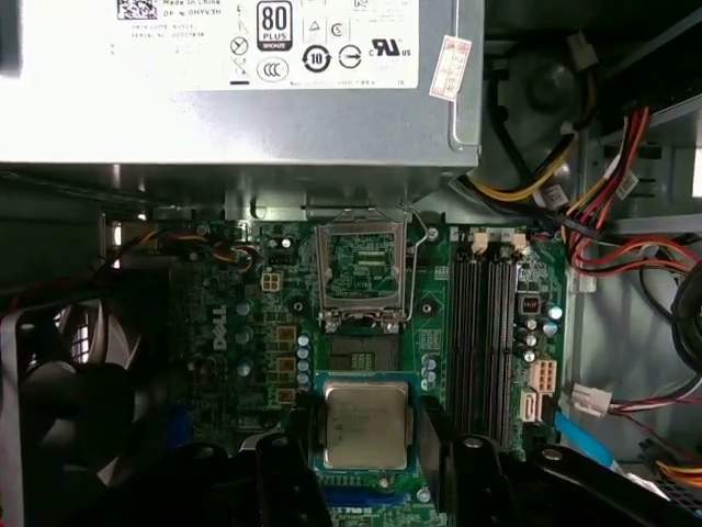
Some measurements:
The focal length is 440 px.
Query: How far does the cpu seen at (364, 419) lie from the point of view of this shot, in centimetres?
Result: about 15.9cm
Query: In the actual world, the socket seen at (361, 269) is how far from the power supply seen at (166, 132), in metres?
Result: about 0.157m
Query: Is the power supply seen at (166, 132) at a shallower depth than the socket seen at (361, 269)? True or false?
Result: true
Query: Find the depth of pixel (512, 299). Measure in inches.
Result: about 9.8in
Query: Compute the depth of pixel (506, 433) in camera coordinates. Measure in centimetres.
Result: about 25.5cm
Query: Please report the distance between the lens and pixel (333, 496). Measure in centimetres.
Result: about 25.4cm
